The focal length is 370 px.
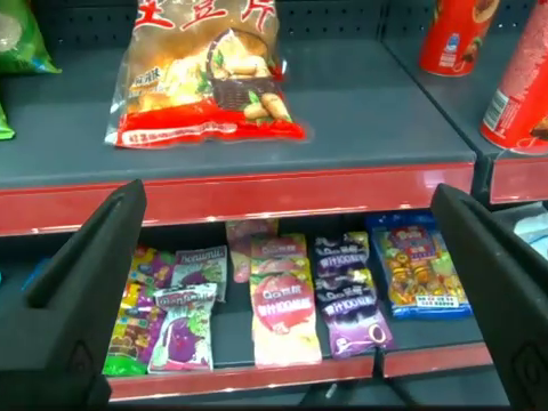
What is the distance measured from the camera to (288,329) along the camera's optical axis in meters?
0.635

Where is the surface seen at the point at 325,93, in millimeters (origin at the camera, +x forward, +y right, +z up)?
(432, 59, 128)

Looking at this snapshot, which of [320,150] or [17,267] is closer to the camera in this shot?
[320,150]

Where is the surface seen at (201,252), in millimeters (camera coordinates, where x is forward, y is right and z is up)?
(748, -147, -96)

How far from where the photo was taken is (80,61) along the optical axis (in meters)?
0.481

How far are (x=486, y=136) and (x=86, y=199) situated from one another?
0.373 metres

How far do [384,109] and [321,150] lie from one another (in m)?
0.112

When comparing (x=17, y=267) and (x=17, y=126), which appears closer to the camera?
(x=17, y=126)

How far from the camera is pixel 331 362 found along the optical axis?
619 mm

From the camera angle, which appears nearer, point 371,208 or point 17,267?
point 371,208

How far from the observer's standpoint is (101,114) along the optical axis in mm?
386

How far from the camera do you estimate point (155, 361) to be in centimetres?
58.7

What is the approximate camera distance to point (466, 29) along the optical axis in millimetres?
429

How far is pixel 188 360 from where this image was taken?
588 millimetres

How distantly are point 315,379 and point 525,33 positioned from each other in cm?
55.9

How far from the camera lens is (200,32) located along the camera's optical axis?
13.55 inches

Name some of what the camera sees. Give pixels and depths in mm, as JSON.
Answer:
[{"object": "peanut bag", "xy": [207, 69], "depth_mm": 334}]

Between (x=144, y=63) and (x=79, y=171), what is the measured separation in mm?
118
